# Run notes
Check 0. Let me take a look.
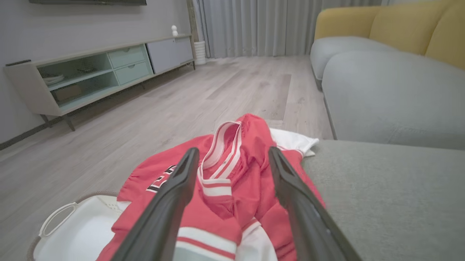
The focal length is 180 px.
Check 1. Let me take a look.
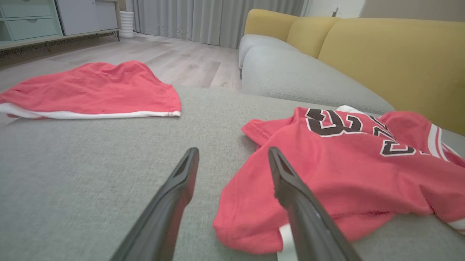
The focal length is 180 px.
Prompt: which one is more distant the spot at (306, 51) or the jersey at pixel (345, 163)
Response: The spot at (306, 51) is further.

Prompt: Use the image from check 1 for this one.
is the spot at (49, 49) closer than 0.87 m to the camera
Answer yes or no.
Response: no

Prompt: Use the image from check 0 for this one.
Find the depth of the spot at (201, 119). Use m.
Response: Estimated at 1.31 m.

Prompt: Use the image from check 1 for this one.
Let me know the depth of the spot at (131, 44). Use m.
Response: 2.38 m.

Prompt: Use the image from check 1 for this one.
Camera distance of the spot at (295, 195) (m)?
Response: Roughly 0.07 m from the viewpoint.

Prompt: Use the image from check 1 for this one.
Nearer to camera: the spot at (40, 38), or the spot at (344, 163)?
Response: The closer one is the spot at (344, 163).

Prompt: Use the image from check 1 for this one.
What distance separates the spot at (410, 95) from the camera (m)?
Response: 0.66 m, roughly.

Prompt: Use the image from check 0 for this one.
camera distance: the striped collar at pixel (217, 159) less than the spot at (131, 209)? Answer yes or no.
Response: no

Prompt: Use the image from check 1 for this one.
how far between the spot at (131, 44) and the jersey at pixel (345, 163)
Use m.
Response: Around 2.97 m, point to point.

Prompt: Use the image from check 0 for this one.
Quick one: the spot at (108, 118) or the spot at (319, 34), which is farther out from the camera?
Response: The spot at (319, 34) is further.

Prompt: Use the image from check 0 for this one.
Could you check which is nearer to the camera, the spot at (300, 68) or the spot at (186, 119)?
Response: That's the spot at (186, 119).

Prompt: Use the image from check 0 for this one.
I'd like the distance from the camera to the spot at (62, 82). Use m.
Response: 1.29 m.

